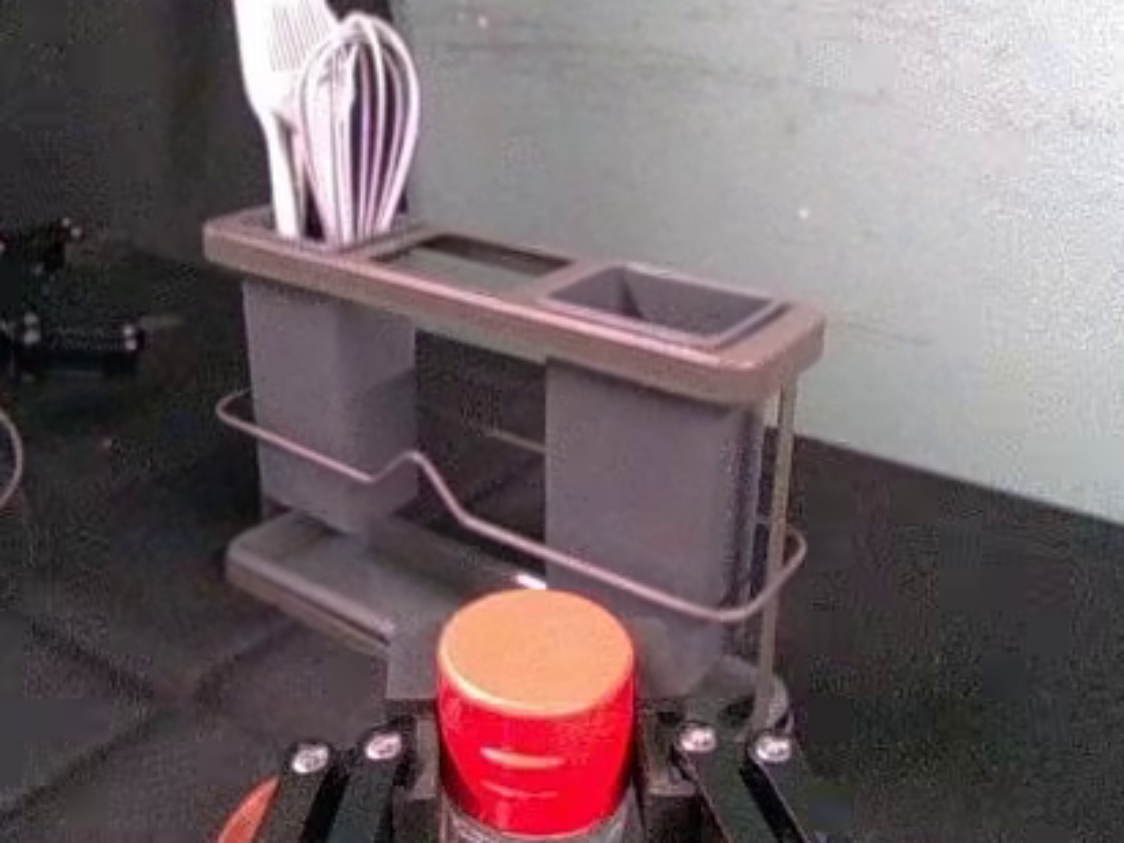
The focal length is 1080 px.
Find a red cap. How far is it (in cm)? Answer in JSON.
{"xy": [536, 710], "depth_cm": 12.1}
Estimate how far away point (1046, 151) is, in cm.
74.8
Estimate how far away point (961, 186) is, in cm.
79.0
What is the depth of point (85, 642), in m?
0.434
